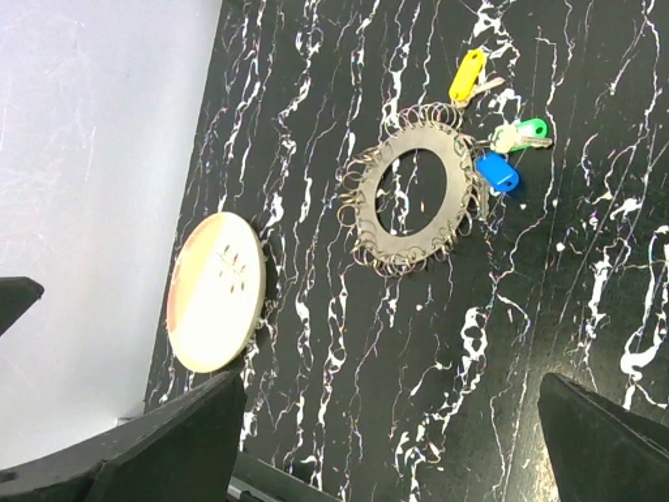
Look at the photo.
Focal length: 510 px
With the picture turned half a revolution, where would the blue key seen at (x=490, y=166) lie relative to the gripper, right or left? left
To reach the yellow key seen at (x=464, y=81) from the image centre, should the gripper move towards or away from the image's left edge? away from
